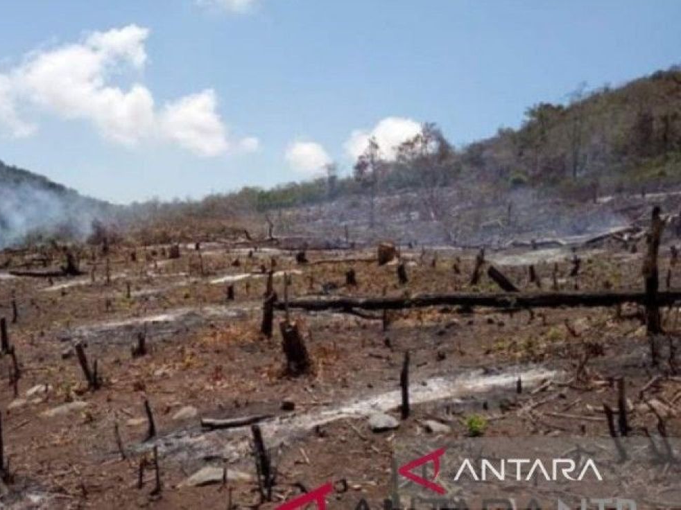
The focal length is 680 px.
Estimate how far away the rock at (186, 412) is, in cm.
818.0
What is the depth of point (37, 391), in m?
10.06
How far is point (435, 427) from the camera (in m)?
6.65
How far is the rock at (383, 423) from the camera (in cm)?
688.3
